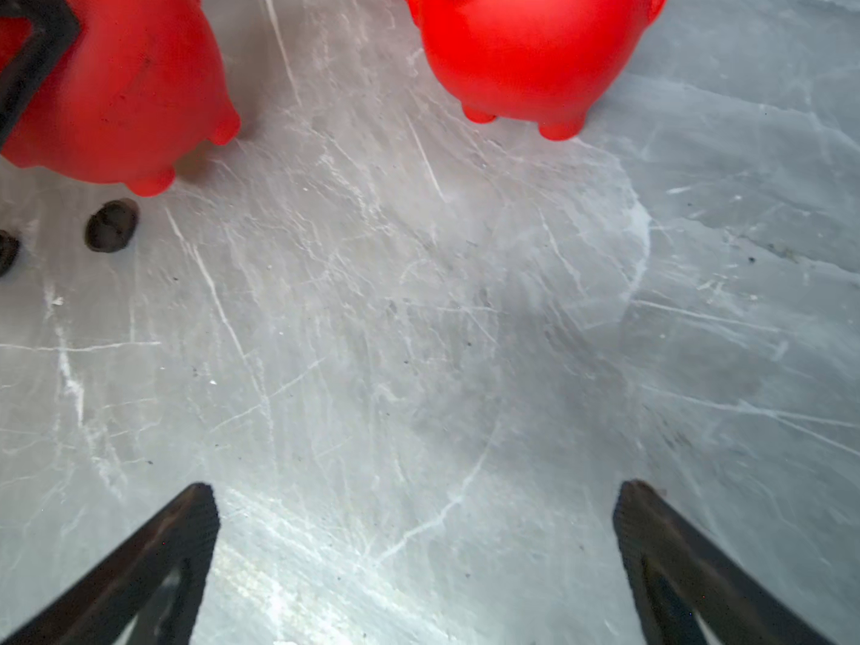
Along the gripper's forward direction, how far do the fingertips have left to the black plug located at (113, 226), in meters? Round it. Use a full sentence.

The along-axis distance from the fingertips to the black plug located at (113, 226) works out to 0.20 meters.

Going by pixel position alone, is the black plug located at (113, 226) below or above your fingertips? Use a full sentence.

In the 2D image, the black plug located at (113, 226) is above the fingertips.

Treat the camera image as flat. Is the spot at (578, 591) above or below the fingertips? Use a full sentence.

The spot at (578, 591) appears below the fingertips in the camera image.

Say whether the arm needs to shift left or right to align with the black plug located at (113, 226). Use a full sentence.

To center on the black plug located at (113, 226), the arm must translate left.

